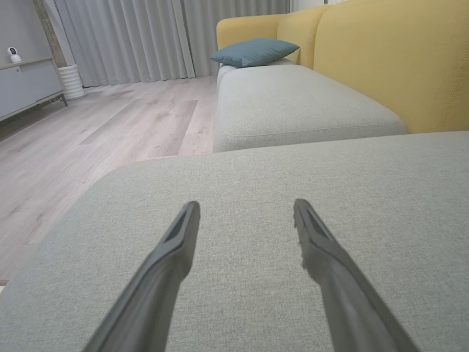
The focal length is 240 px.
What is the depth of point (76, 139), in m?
1.684
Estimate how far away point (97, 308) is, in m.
0.226
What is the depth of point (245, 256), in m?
0.257
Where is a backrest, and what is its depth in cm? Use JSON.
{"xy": [453, 60], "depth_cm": 56.0}
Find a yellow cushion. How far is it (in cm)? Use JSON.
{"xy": [298, 23], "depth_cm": 172.5}
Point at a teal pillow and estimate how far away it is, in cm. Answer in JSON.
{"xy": [257, 52], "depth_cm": 157.4}
